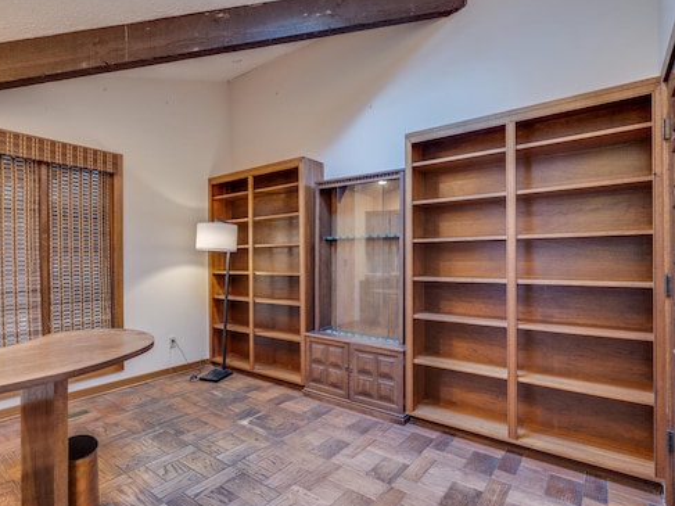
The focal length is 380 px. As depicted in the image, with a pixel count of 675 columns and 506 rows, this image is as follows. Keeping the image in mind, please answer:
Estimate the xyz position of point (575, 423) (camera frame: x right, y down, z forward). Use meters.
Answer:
(1.56, 1.13, 2.52)

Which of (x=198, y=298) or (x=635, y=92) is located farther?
(x=198, y=298)

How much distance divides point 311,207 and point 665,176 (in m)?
2.52

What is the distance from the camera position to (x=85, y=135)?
3.50 m

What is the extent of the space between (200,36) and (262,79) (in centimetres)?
185

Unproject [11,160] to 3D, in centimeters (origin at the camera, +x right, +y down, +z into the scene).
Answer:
(-276, -78, 310)

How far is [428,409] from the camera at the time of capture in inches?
117

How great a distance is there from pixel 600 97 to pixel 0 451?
445cm

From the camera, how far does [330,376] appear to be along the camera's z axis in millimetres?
3359

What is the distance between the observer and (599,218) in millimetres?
2489

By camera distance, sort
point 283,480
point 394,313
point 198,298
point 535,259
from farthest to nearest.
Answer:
point 198,298
point 394,313
point 535,259
point 283,480

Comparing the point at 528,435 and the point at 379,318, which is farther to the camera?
the point at 379,318

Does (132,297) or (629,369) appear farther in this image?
(132,297)

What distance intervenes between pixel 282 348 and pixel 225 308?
2.52 feet

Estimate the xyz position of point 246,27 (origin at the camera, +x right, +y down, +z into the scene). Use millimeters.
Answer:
(-665, -1622, 2752)

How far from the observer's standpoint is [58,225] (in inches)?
133

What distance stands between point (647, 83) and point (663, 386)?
163 centimetres

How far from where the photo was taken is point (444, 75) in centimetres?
313

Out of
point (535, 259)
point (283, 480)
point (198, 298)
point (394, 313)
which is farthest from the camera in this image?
point (198, 298)

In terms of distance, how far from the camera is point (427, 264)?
313 centimetres

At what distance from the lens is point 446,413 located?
9.46ft

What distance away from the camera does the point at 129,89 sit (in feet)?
12.6

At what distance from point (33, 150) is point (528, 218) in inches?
157
